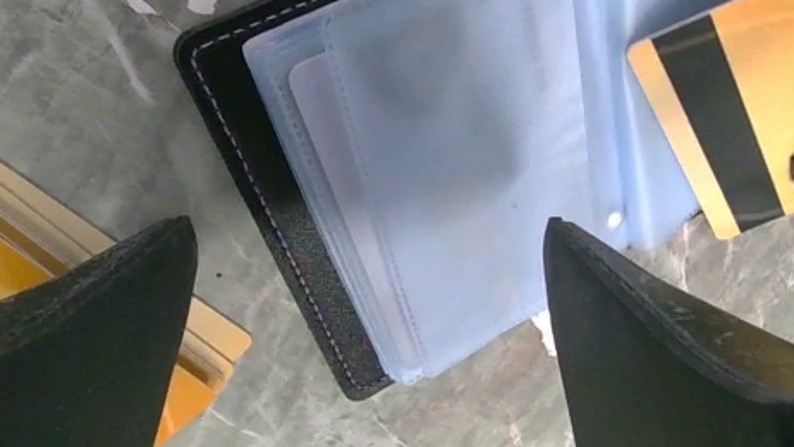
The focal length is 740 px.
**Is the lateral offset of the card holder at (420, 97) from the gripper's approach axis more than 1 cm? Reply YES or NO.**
YES

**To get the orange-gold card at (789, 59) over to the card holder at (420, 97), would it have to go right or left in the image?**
left

